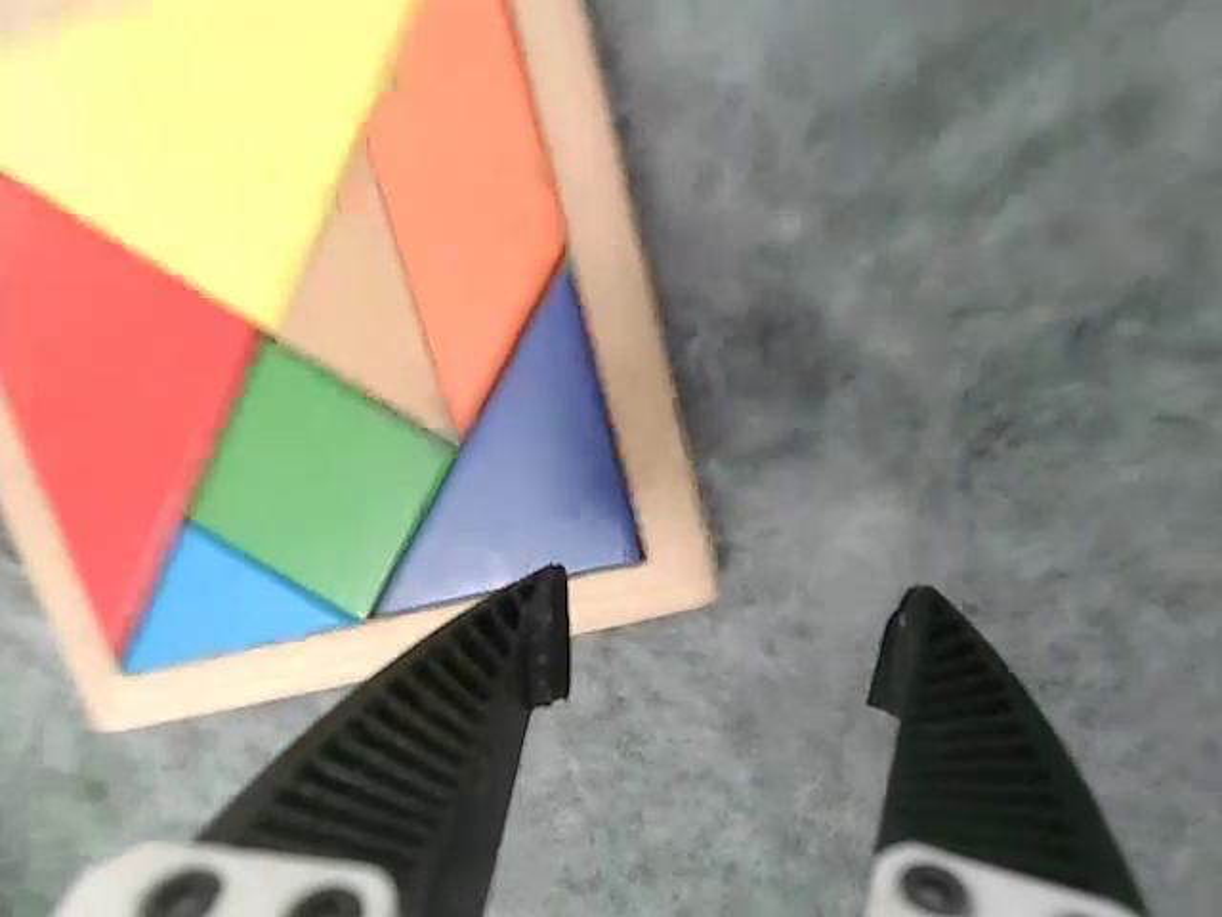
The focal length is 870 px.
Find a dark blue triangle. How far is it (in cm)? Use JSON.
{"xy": [526, 478], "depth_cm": 14.8}
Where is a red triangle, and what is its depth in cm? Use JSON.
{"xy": [84, 365], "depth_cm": 15.1}
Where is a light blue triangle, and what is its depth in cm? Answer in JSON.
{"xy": [212, 602], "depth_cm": 16.1}
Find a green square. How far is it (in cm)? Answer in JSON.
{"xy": [314, 478], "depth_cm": 15.2}
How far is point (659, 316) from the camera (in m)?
0.142
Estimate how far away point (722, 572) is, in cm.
15.0
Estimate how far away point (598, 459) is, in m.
0.146
